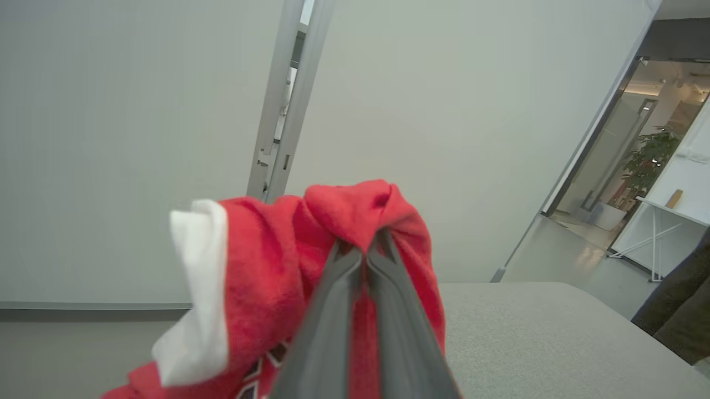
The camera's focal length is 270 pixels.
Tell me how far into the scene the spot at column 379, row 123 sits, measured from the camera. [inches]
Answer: 25.0 in
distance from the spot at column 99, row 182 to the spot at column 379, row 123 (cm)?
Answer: 56.9 cm
